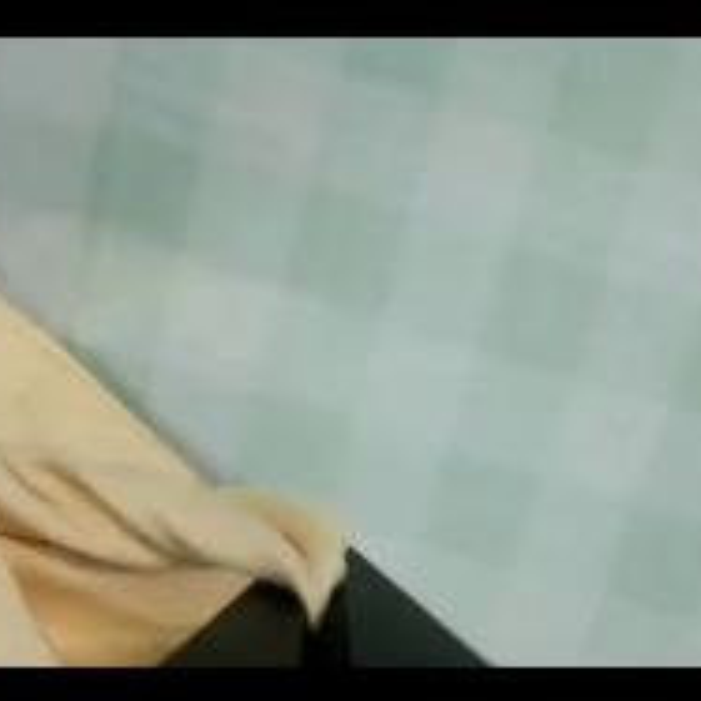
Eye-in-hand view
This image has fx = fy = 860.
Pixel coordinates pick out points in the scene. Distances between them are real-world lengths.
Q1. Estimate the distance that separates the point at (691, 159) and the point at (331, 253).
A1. 0.145 m

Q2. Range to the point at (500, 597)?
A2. 0.368 m

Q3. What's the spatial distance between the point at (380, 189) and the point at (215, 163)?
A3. 0.064 m

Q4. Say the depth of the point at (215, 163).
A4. 0.330 m

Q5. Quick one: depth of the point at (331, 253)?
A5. 0.342 m

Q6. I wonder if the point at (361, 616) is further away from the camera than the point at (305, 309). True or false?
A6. false

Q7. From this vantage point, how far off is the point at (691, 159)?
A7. 0.348 m

